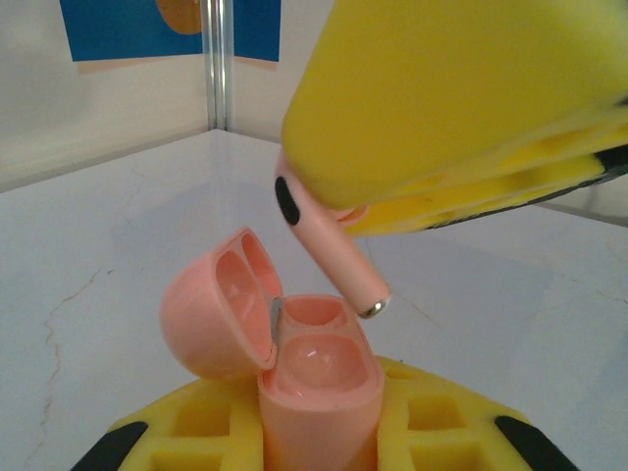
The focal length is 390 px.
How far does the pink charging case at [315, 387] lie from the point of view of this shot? 6cm from the camera.
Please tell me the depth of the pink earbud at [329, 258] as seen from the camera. Maybe 6cm.
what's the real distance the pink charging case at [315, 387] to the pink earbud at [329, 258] Around 2cm, point to point.
